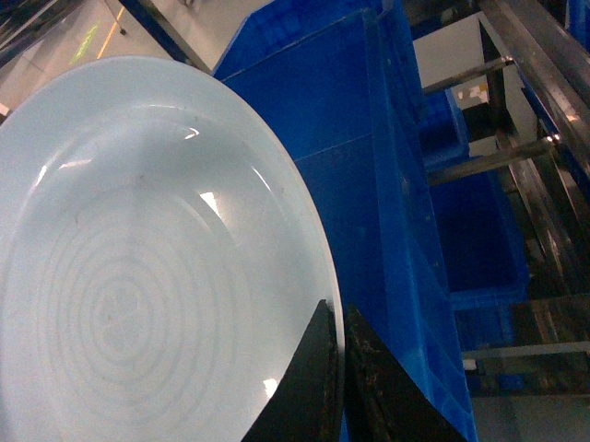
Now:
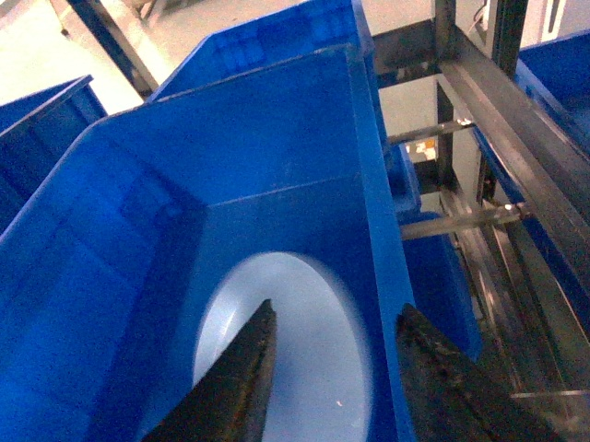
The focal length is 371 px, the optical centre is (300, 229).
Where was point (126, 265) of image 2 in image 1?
hidden
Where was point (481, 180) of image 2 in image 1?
[537, 119]
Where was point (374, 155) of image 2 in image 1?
[382, 107]
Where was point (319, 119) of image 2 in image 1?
[348, 81]
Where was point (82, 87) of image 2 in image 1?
hidden
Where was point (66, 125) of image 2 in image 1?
hidden
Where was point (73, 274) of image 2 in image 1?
hidden
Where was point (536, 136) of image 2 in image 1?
[571, 64]
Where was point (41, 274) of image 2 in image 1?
hidden
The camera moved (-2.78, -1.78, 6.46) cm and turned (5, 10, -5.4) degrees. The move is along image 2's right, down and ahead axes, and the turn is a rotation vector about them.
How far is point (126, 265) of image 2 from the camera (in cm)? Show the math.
In image 1: hidden, so can't triangulate
Depth by eye ≈ 44.9 cm
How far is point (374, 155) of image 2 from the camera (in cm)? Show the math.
In image 1: (382, 107)
Lens distortion: small
Without the rotation = (382, 107) rotated by (-5, -10, 5.4) degrees = (324, 149)
Parallax in x = 324 - 374 = -50 px
Pixels from centre = 324 - 300 = 24 px
Depth = (focal length × move right - pixels from centre × move ahead) / parallax = (371 × (-2.78) - 24 × 6.46) / (-50) = (-1031.38 - 155.04) / (-50) = -1186.42 / (-50) = 23.7 cm
